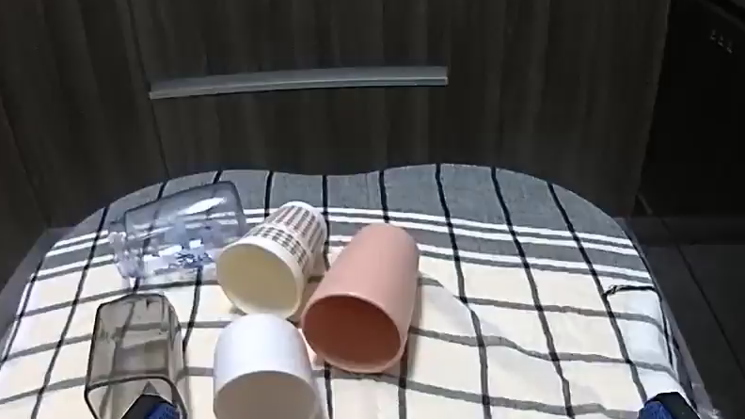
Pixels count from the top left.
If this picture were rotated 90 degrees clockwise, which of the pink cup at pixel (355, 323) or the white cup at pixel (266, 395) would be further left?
The white cup.
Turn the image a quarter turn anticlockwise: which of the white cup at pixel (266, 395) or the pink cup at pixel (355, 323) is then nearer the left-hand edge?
The pink cup.
